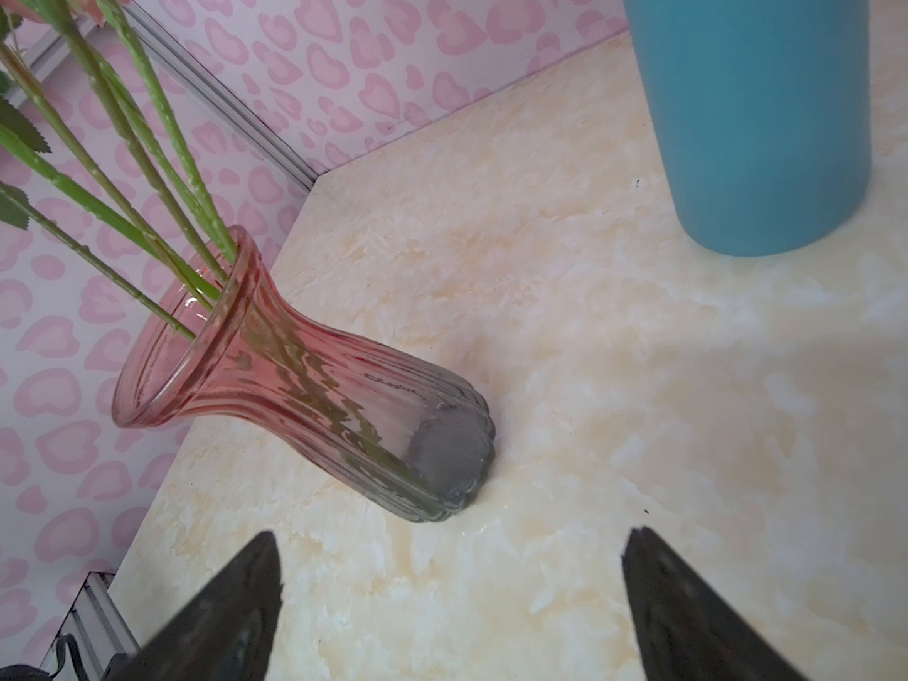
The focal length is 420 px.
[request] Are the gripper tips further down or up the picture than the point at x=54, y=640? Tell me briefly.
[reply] In the picture, the gripper tips appear further up.
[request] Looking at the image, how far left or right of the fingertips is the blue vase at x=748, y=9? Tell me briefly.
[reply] Roughly 0.117 m to the right.
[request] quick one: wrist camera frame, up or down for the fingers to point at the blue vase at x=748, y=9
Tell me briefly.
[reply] Should be up.
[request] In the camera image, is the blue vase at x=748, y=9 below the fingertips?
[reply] No.
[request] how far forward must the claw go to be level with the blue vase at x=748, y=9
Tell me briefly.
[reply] That'd be 0.130 m.
